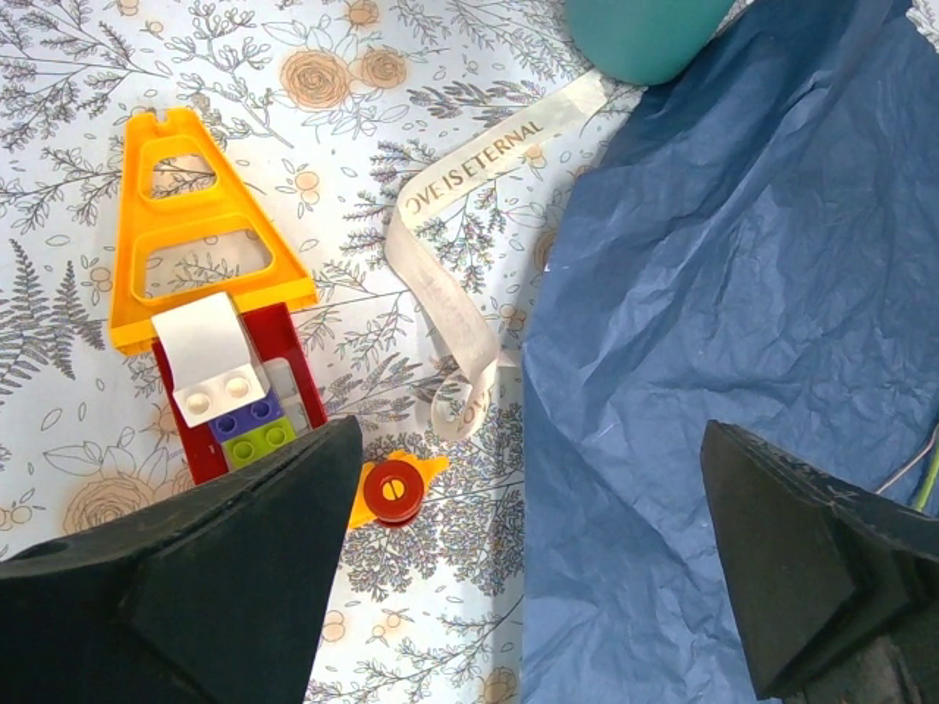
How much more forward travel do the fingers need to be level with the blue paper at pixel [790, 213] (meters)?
0.254 m.
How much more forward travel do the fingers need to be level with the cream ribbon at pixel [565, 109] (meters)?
0.307 m.
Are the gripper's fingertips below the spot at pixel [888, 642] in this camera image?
Nope.
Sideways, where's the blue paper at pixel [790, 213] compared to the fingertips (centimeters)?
Right: 16.5 cm.
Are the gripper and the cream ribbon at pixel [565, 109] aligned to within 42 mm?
Nope.
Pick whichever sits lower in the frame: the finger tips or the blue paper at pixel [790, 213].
The finger tips.
